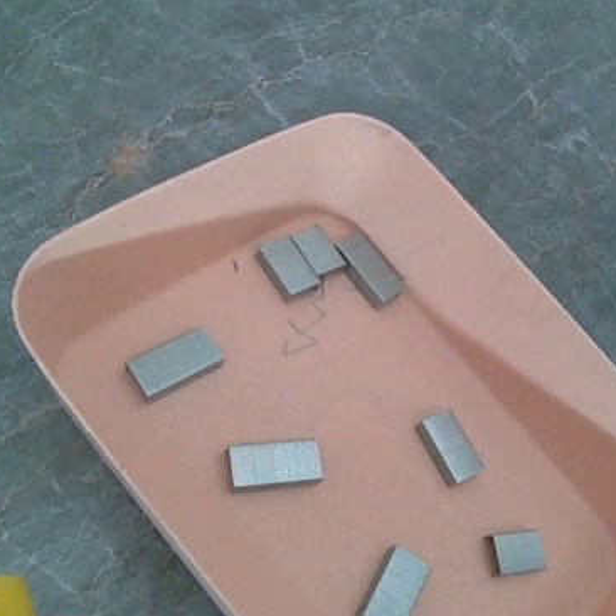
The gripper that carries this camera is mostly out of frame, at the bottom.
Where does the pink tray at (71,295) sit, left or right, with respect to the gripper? Left.
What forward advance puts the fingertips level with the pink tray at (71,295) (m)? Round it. 0.09 meters.
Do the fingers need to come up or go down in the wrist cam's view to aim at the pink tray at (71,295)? Up.
